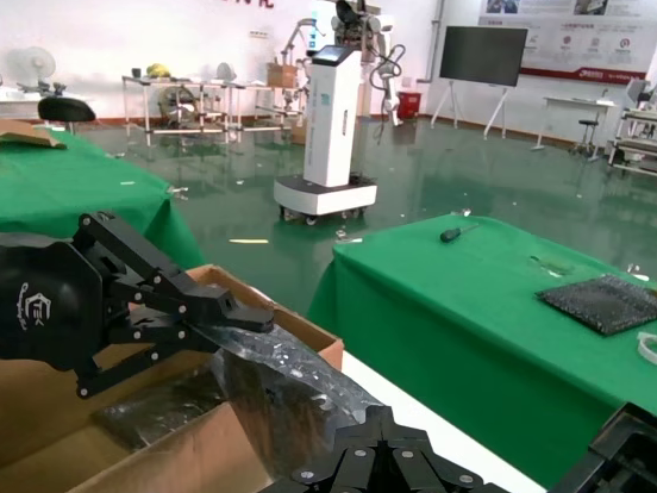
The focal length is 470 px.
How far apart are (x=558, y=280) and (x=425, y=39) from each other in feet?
23.842

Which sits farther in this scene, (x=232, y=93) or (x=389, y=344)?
(x=232, y=93)

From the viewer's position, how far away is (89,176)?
151.1 centimetres

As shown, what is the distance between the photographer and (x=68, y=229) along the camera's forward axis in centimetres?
123.8

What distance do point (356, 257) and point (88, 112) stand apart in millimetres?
2985

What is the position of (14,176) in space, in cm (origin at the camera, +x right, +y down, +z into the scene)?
(-94.4, -21.0, 144.3)

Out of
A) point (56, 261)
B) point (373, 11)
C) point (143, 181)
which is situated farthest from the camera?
point (373, 11)

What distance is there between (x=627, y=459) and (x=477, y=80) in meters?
7.064

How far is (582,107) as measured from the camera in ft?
20.552

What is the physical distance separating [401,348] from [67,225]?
0.906 m

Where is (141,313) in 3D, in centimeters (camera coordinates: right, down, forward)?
(-11.6, 4.2, 29.5)

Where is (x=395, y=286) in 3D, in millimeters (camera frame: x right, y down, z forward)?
(148, 87, 1020)

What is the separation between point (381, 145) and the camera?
235.23 inches

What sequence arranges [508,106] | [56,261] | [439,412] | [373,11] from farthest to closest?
[508,106] → [373,11] → [439,412] → [56,261]

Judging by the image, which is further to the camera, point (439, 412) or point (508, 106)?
point (508, 106)

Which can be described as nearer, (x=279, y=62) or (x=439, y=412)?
(x=439, y=412)

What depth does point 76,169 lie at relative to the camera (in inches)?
61.87

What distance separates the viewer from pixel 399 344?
3.413 feet

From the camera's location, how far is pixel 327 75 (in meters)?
3.001

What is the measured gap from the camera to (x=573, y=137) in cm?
641.8

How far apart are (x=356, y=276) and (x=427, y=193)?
332.3 cm

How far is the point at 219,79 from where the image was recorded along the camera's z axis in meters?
5.932

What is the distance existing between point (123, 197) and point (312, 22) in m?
5.657
